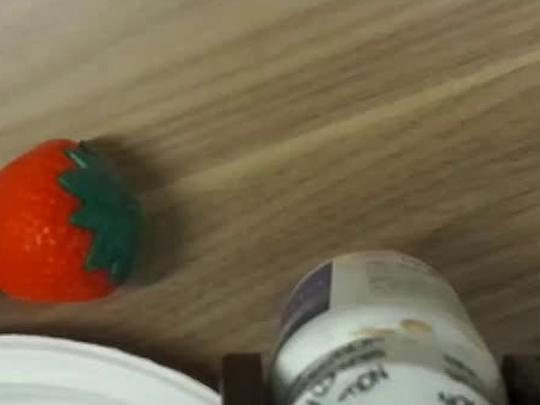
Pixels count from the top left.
distance between the spot at pixel (36, 373) and the spot at pixel (116, 373) (cm) = 2.7
the spot at pixel (167, 7) depth estimate (cm) = 25.2
the spot at pixel (373, 388) z-depth (cm) = 13.5
the spot at pixel (416, 44) depth value (cm) = 24.8
the spot at pixel (36, 373) depth (cm) = 26.4
